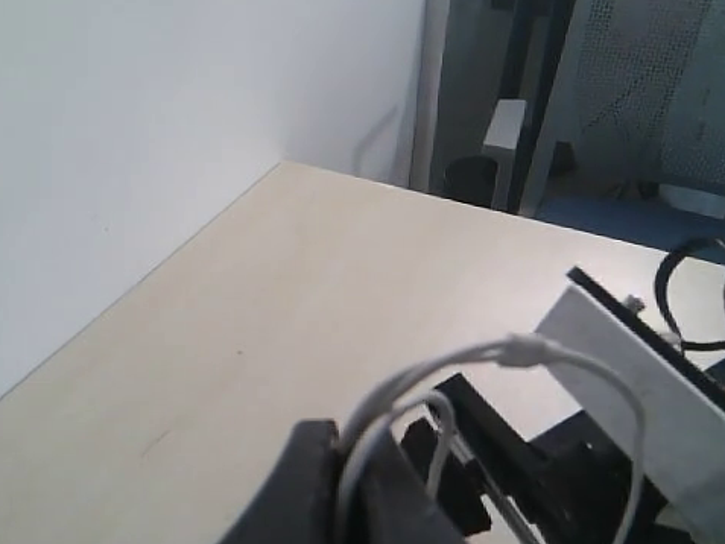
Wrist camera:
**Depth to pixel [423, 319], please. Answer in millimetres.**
It's 718 millimetres away.

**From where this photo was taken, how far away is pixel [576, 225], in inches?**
Somewhere near 52.4 inches.

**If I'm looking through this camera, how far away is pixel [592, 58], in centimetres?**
Close to 128.5 centimetres.

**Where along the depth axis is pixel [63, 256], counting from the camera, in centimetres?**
Its depth is about 63.4 centimetres.

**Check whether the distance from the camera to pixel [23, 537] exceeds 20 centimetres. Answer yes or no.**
Yes.

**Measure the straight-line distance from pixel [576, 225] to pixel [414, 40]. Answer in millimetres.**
About 432 millimetres apart.

